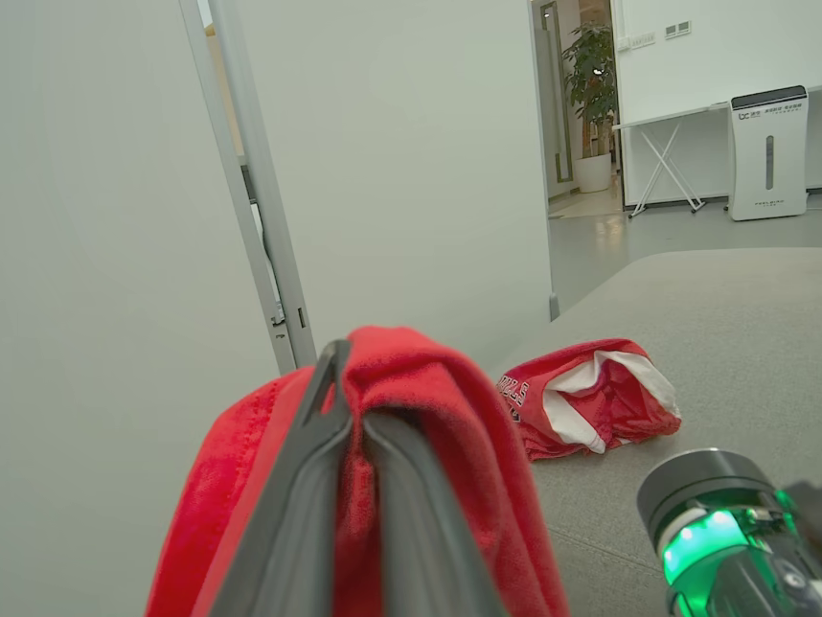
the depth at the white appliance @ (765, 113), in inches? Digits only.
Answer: 102.0
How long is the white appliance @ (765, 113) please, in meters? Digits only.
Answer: 0.719
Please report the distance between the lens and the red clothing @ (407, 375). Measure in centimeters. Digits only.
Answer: 8.1
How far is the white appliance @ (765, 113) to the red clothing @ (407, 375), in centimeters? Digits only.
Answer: 371.4
